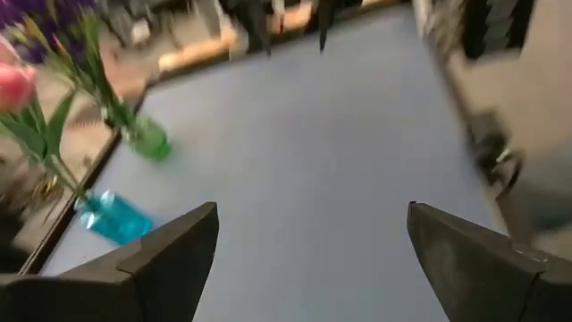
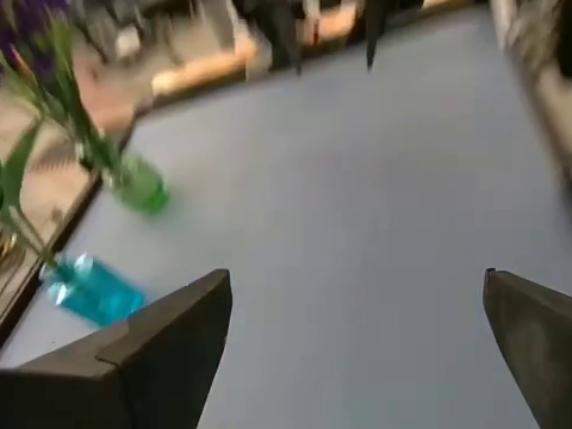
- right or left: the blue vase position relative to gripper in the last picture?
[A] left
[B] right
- [A]
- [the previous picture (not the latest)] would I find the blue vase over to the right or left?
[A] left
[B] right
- [A]
